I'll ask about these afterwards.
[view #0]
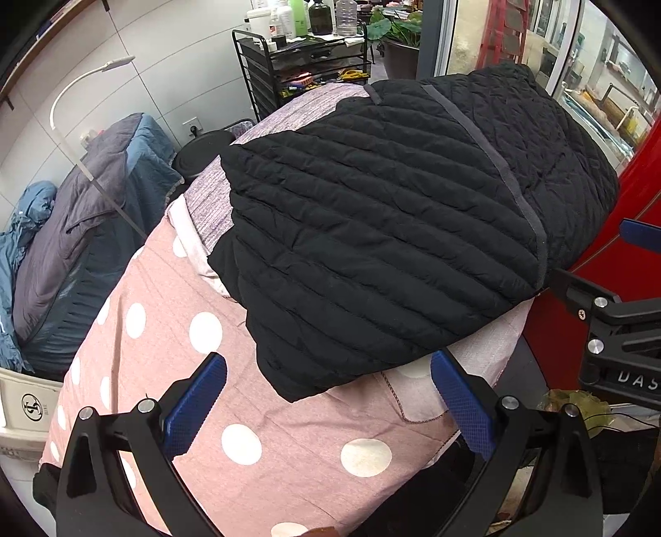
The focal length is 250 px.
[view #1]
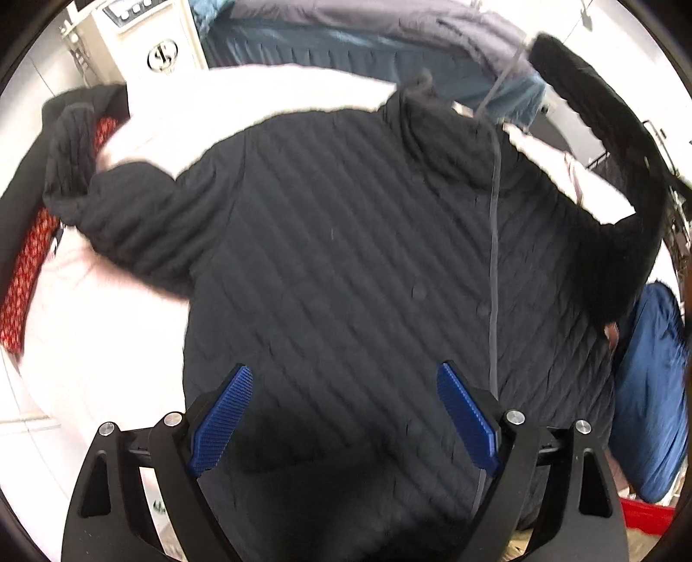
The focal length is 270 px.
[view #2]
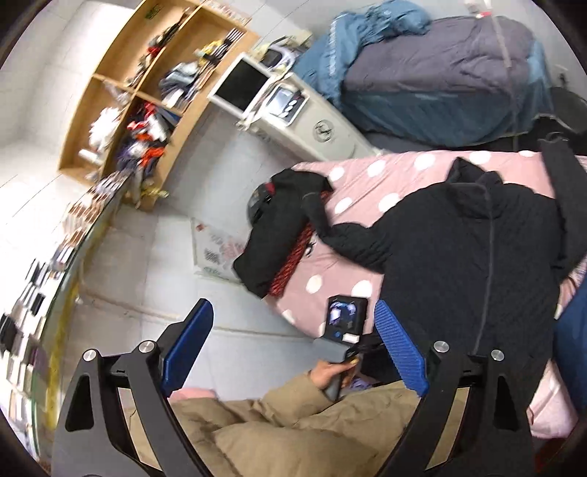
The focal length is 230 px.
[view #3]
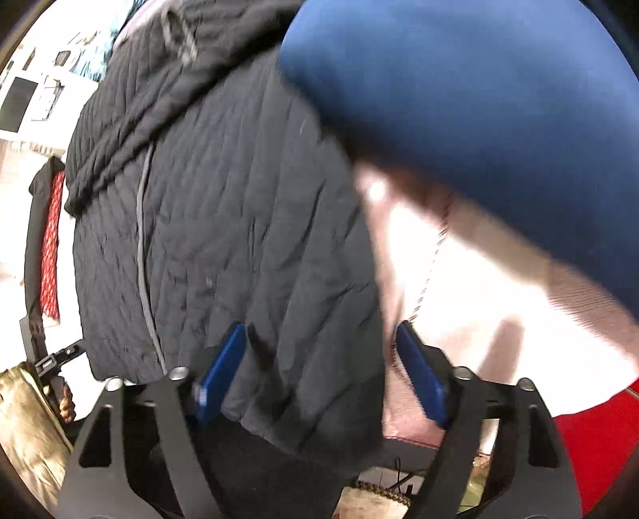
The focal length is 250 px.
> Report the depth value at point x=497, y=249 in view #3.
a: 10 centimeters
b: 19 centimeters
a
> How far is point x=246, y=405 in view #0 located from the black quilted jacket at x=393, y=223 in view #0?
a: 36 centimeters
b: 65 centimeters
a
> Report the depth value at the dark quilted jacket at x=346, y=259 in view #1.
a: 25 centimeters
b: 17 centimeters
a
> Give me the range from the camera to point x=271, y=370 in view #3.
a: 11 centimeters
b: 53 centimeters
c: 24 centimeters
a
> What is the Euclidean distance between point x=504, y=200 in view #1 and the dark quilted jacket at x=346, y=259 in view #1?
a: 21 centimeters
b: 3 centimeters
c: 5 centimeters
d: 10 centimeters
a
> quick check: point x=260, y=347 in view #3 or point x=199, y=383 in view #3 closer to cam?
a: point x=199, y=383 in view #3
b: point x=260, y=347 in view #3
a
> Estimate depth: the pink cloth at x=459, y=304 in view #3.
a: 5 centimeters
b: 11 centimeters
b
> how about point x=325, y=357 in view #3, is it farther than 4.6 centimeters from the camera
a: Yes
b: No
a
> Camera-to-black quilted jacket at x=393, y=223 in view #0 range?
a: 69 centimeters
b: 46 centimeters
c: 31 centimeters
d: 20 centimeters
d
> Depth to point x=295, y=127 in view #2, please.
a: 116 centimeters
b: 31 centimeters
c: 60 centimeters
a
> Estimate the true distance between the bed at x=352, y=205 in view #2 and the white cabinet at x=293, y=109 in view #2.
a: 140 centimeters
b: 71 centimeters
b
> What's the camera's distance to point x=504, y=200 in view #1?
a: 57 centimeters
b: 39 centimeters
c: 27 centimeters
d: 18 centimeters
c
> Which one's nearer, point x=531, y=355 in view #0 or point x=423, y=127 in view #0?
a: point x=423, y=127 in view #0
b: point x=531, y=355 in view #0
a
